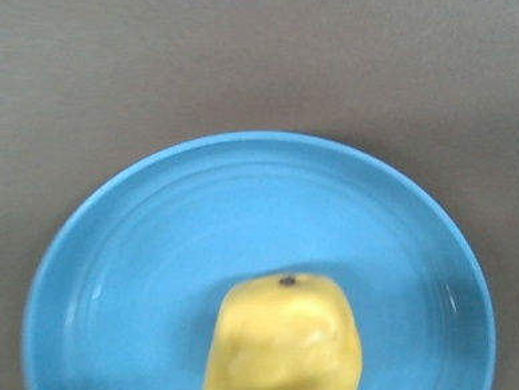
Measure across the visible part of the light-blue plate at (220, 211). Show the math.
True size ≈ 19.8 cm
Opposite edges: (24, 340), (494, 340)
Apparent size = 494 − 24 = 470 px
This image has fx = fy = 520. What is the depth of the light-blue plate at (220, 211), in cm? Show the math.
Distance = focal length × true size ÷ apparent size = 520 × 19.8 ÷ 470 = 21.9 cm
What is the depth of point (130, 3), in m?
0.205
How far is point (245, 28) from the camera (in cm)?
20.8
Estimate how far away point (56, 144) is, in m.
0.217
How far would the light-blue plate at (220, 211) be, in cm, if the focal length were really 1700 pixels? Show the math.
Distance = focal length × true size ÷ apparent size = 1700 × 19.8 ÷ 470 = 71.6 cm
